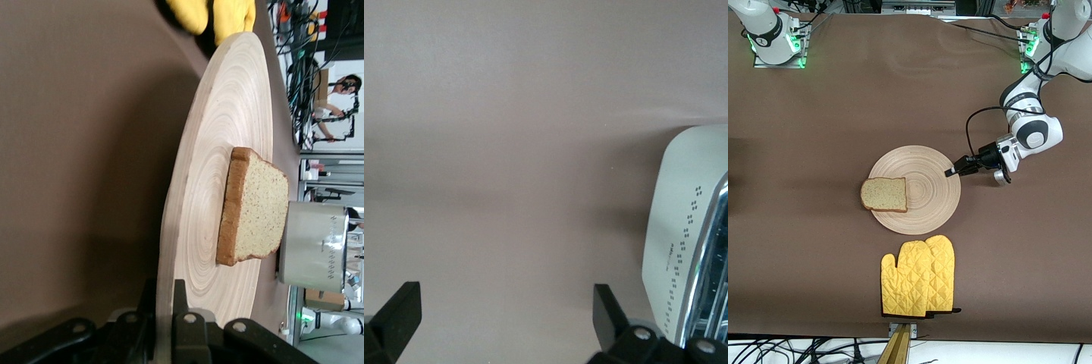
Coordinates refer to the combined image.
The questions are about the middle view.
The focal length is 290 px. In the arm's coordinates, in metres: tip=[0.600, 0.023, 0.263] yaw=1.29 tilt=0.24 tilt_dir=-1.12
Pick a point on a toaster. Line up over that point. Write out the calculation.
Toaster: pixel (686, 227)
Spot straight below the gripper: (552, 175)
Offset right in the image ≈ 0.132 m
Offset up in the image ≈ -0.008 m
Image right, in the arm's axes = (cos(yaw), sin(yaw)) = (cos(1.29), sin(1.29)) = (0.277, 0.961)
Image up, in the arm's axes = (-sin(yaw), cos(yaw)) = (-0.961, 0.277)
Move = offset right × image right + offset up × image up = 0.132 × (0.277, 0.961) + (-0.008) × (-0.961, 0.277) = (0.044, 0.125) m
New position = tip + move = (0.600, 0.023) + (0.044, 0.125) = (0.644, 0.148) m
Length of the move = √(0.044² + 0.125²) = 0.133 m
Already lined up (within 0.02 m)? 0.133 ≥ 0.02, so no
